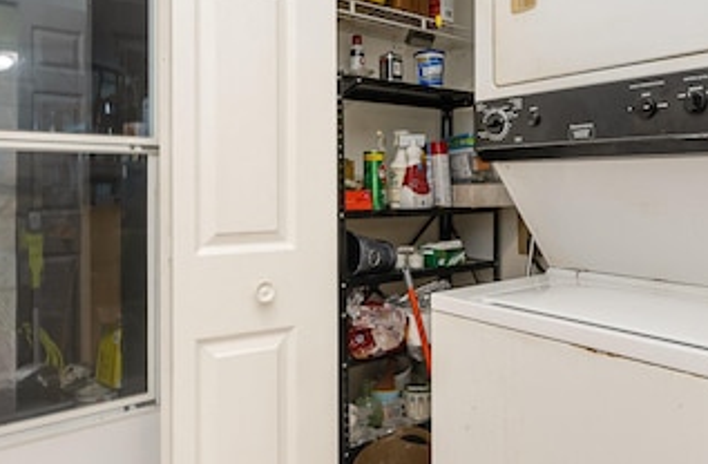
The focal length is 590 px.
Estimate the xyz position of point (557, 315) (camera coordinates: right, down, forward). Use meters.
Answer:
(0.43, 0.17, 1.24)

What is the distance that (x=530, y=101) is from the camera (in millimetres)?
1402

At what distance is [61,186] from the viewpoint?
5.95 feet

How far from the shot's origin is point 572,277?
164cm

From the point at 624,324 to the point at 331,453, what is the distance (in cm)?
101

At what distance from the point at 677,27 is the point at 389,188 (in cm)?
120

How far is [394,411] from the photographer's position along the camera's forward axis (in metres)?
2.24

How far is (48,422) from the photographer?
6.10 ft

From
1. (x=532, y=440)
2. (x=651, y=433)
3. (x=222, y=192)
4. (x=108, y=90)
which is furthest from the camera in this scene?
(x=108, y=90)

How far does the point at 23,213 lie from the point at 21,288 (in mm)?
221

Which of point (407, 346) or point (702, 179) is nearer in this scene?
point (702, 179)

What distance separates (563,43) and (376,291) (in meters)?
1.30

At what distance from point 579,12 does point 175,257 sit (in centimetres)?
114

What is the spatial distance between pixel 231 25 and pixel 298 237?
0.61m

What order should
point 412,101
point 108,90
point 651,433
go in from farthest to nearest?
point 412,101 → point 108,90 → point 651,433

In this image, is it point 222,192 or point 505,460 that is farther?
point 222,192

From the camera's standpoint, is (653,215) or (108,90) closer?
(653,215)

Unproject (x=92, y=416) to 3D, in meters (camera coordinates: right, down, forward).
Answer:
(-0.80, 0.56, 1.94)

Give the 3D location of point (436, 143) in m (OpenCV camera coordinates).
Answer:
(0.32, -0.34, 2.20)

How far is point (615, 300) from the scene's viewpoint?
4.54 ft

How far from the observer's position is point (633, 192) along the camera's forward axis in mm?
1317

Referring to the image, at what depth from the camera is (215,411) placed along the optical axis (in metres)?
1.62

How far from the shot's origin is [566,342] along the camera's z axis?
3.86ft
